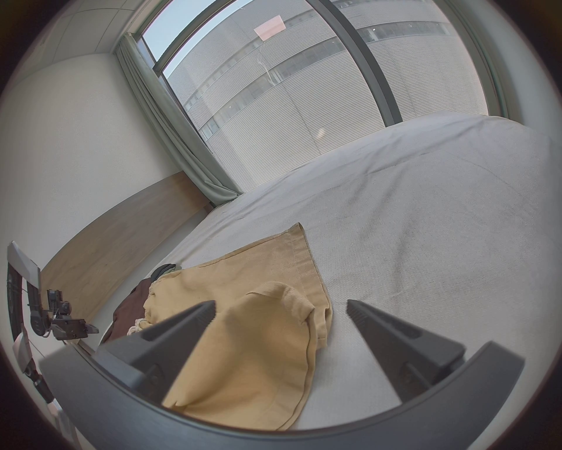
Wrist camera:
What is the depth value of point (186,275)? Report lengths in mm. Digits only.
335
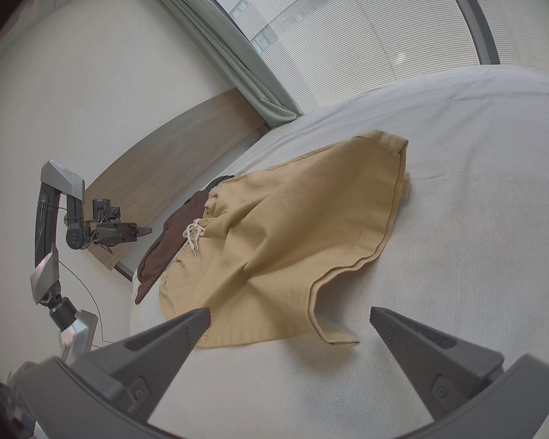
What is the depth value of point (258,258)? Report lengths in mm. Digits only.
174
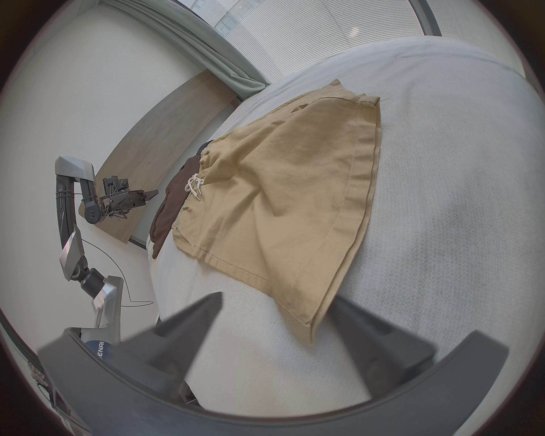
What is the depth value of point (239,303)? Report lengths in mm. Digits only.
133
